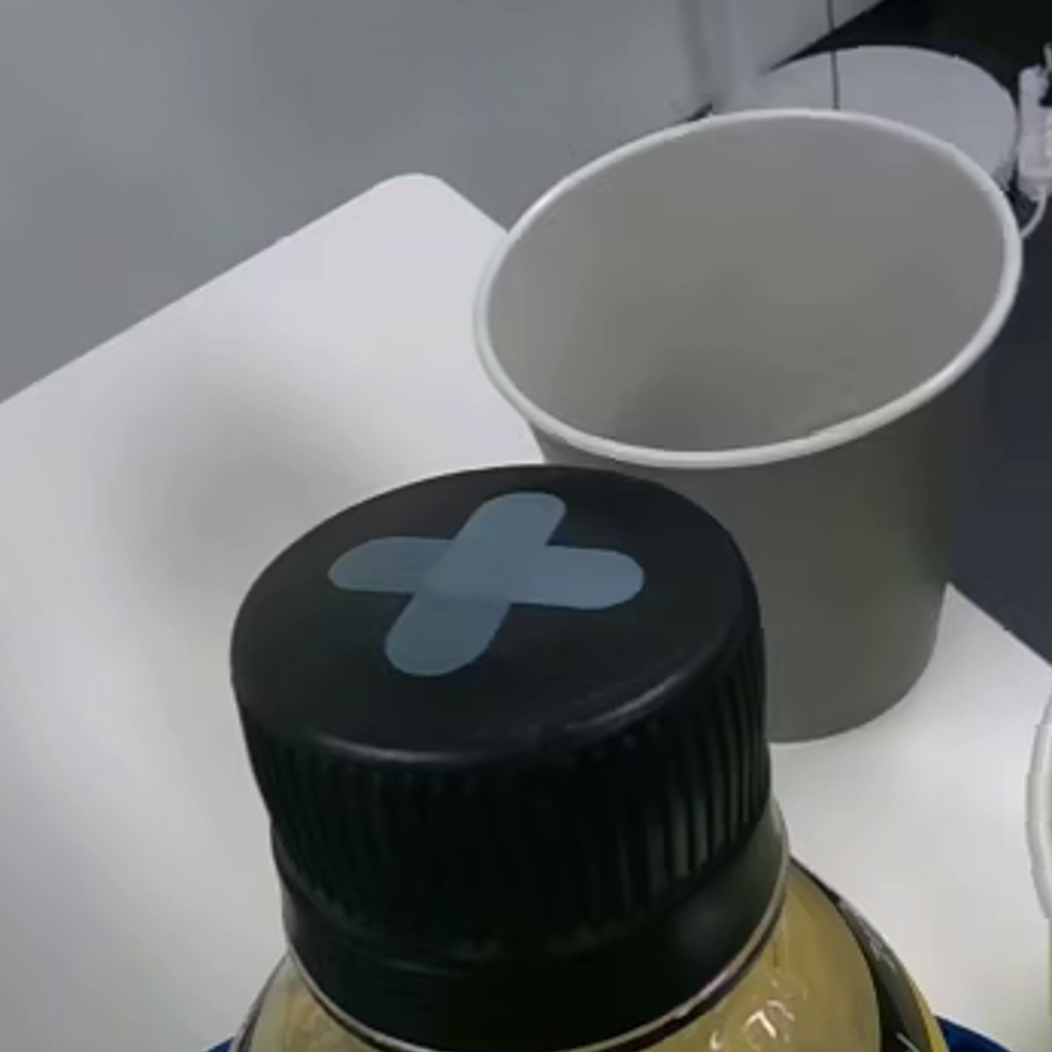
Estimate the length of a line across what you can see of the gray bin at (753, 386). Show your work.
True span ~ 22.1 cm
Edges: (630, 145), (950, 541)
Apparent span = sqrt((950 - 630)**2 + (541 - 145)**2) = 509 px
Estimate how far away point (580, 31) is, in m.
2.033
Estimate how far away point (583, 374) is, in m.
0.558
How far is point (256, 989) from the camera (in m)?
0.577
